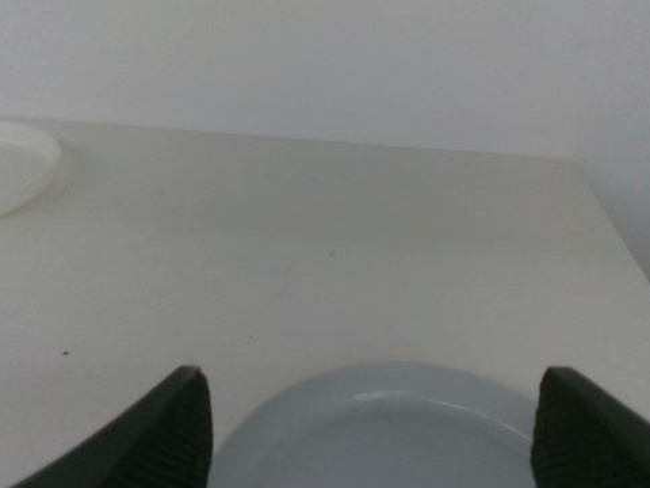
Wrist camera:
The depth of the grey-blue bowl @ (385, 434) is 298 mm.
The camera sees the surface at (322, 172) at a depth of 582 mm.
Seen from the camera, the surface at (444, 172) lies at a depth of 593 mm.
